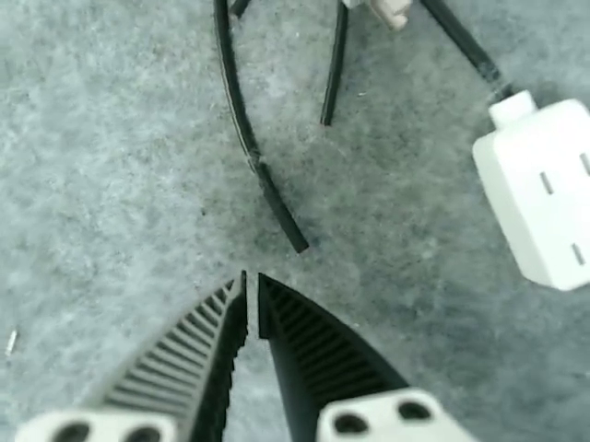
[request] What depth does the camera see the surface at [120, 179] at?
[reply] Close to 14.8cm.
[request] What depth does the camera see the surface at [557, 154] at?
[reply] Close to 11.6cm.
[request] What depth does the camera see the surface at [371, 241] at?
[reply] Close to 14.1cm.
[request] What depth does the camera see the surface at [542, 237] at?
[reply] Close to 11.7cm.
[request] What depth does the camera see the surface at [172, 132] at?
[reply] Close to 14.6cm.
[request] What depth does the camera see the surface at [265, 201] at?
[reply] Close to 14.3cm.
